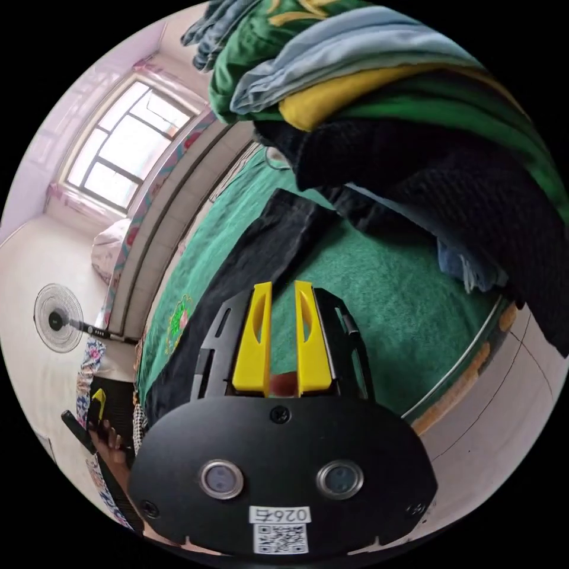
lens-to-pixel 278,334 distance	30 centimeters
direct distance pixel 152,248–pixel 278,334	187 centimeters
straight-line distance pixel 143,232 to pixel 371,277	196 centimeters
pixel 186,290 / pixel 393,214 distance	74 centimeters
